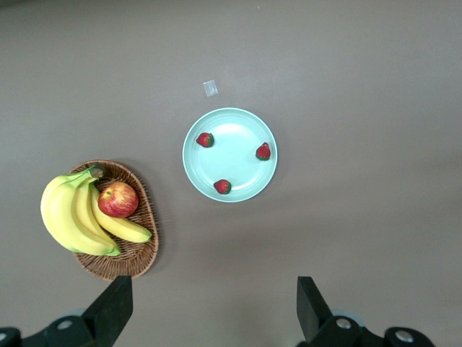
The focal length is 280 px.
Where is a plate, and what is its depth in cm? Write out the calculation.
Location: (238, 155)
Endpoints: (182, 155), (277, 155)
Apparent span = 277 - 182 = 95 px
True span ~ 19.9 cm
Depth = focal length * true span / apparent span = 280 * 19.9 / 95 = 58.7 cm
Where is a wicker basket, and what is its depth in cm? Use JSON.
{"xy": [142, 249], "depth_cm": 63.8}
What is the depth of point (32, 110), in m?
0.620
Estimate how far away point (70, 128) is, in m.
0.620
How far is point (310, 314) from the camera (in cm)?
12.2
